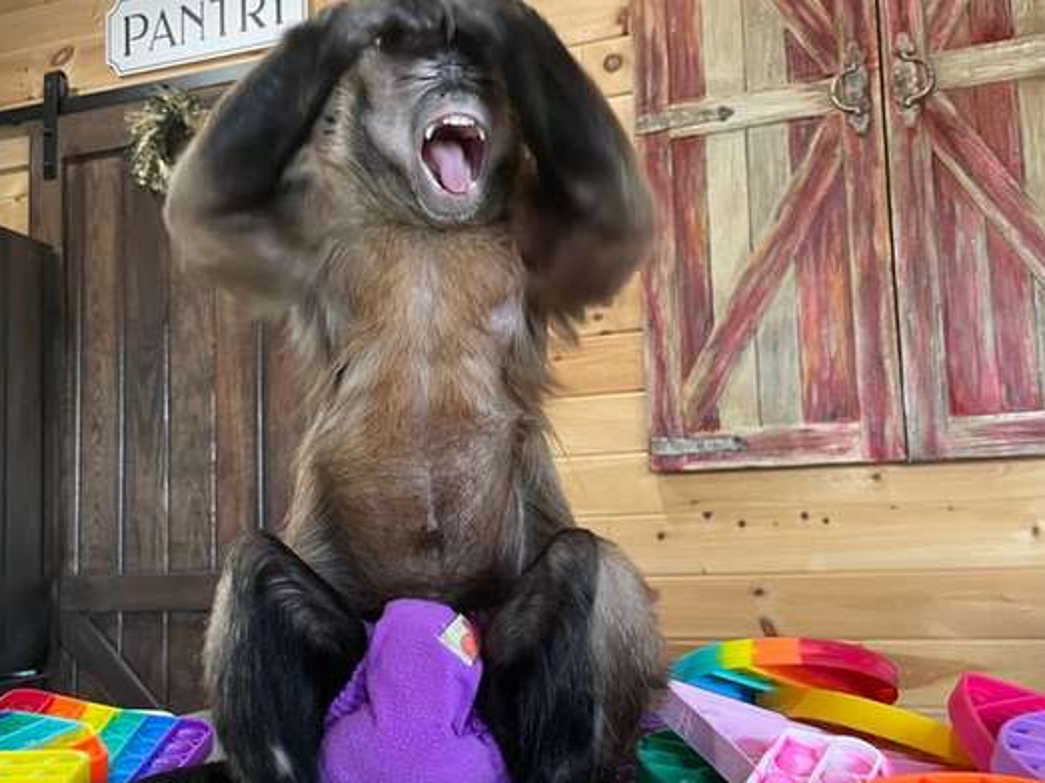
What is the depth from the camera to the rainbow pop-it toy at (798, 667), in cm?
156.3
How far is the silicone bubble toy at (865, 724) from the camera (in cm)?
122.1
